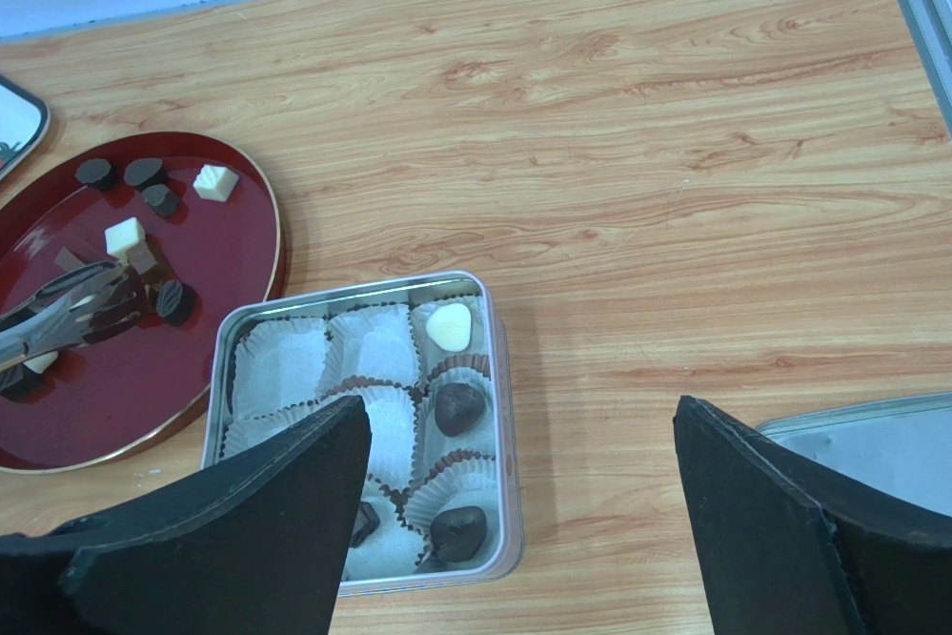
If you push the red plate seen at (121, 397) toward the centre of the photo, on which side of it are you, left or right?

Left.

If the robot was trying to centre the red plate seen at (121, 397), did its aim overshoot to the right?

Yes.

